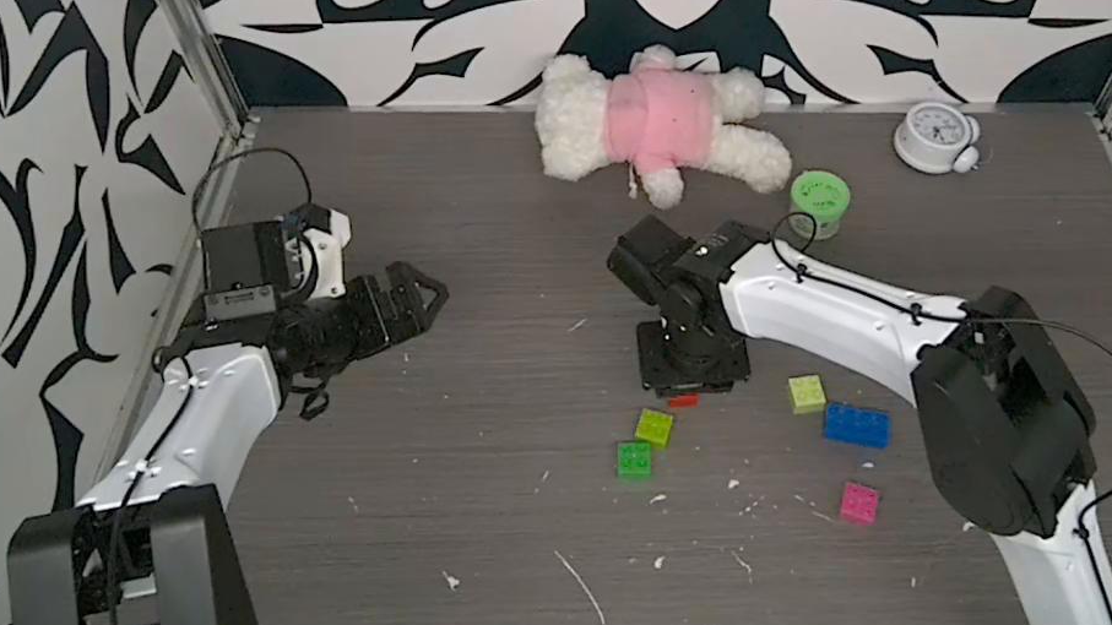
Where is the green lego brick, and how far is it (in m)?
(635, 456), 0.909 m
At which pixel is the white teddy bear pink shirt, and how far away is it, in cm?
(658, 118), 109.9 cm
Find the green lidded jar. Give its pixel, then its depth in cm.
(822, 200), 107.7 cm
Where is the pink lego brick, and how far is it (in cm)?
(862, 503), 88.0 cm
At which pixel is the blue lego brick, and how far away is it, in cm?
(874, 434), 92.8 cm
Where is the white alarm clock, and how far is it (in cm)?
(936, 135), 116.3 cm
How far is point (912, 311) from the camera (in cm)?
59.5
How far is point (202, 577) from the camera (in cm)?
43.5
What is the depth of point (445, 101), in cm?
125.5
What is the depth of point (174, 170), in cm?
114.3
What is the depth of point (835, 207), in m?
1.08
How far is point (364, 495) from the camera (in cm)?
90.3
